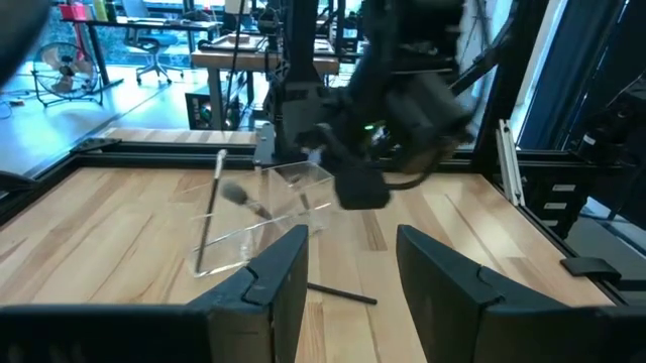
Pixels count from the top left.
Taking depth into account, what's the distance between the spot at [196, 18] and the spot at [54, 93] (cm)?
My estimate is 166.2 centimeters.

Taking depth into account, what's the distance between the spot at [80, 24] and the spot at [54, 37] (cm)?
My estimate is 28.0 centimeters.

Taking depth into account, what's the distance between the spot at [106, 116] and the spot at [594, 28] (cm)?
My estimate is 404.1 centimeters.

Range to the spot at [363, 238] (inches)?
Depth: 17.2 inches.

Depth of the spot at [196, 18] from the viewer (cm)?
Around 348.5 centimeters.

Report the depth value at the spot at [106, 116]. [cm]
Somewhere near 307.3 centimeters.

